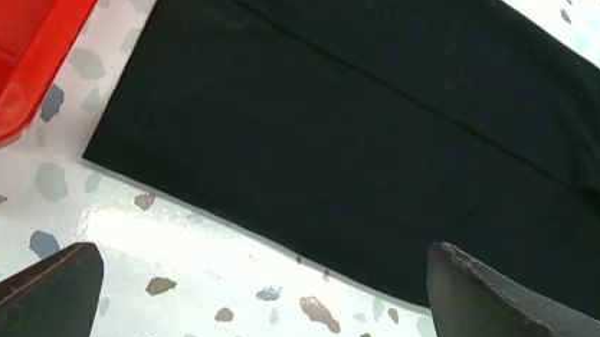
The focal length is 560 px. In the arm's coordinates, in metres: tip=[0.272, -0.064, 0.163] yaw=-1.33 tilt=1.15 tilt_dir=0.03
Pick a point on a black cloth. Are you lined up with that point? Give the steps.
Black cloth: at (330, 92)
Going straight down, the gripper lands at: (144, 282)
Gap right in the picture: about 0.108 m
Gap up in the picture: about 0.120 m
Picture right, in the arm's axes = (cos(yaw), sin(yaw)) = (cos(-1.33), sin(-1.33)) = (0.238, -0.971)
Picture up, in the arm's axes = (-sin(yaw), cos(yaw)) = (0.971, 0.238)
Move = gap right * picture right + gap up * picture up = 0.108 * (0.238, -0.971) + 0.120 * (0.971, 0.238) = (0.142, -0.076) m
Target = tip + move = (0.272, -0.064) + (0.142, -0.076) = (0.414, -0.140) m
Distance to move = sqrt(0.142^2 + (-0.076)^2) = 0.161 m
Lined up (within 0.02 m)? 0.161 >= 0.02, so no
